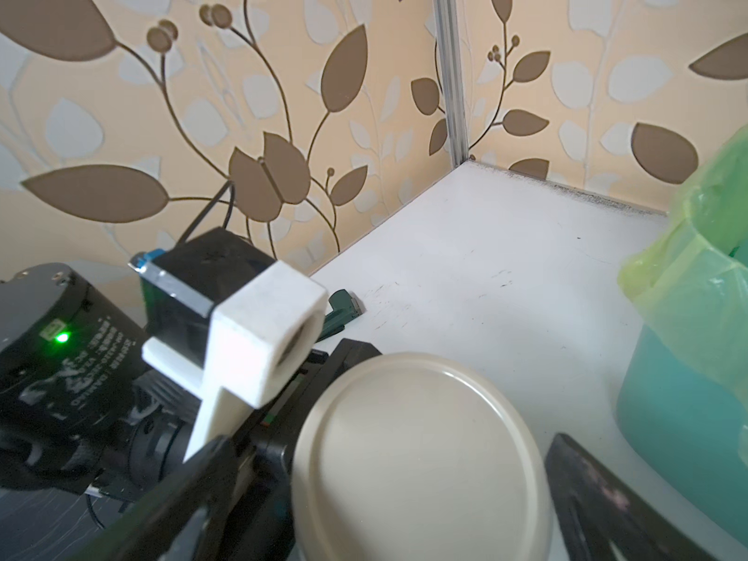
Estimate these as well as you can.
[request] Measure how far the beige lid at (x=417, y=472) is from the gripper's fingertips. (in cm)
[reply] 1.7 centimetres
